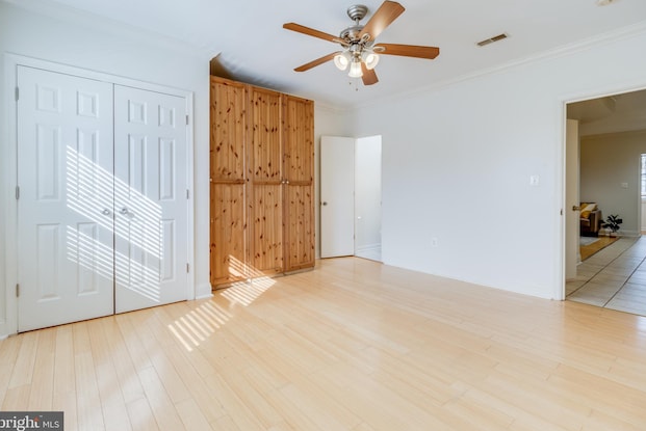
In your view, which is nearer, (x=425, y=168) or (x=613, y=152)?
(x=425, y=168)

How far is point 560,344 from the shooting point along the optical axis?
2.34 meters

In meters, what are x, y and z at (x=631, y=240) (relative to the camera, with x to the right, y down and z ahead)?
(7.03, 0.56, 7.04)

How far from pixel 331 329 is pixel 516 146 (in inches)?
115

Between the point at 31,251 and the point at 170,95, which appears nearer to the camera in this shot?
the point at 31,251

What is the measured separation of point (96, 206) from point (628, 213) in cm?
1095

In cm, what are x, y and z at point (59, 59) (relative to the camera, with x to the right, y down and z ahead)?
(-218, -129, 258)

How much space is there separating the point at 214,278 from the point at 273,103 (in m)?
2.35

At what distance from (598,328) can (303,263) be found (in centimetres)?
329

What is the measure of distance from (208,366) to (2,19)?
9.95 feet

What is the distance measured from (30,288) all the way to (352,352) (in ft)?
8.60

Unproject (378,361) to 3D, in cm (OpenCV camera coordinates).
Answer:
(37, 99, 210)

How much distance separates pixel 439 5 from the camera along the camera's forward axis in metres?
2.42

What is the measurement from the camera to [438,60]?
3465 mm

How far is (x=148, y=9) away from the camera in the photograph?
2.55 m

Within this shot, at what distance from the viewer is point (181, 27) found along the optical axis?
9.23ft

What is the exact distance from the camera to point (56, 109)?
259 cm

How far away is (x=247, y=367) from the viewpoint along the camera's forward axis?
2.04m

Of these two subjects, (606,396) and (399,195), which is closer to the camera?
(606,396)

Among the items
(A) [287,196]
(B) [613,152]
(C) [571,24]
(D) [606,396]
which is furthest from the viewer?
(B) [613,152]

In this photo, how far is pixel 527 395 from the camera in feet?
5.74

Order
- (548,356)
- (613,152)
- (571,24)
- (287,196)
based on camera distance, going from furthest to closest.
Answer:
1. (613,152)
2. (287,196)
3. (571,24)
4. (548,356)

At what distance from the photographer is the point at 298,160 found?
447 centimetres
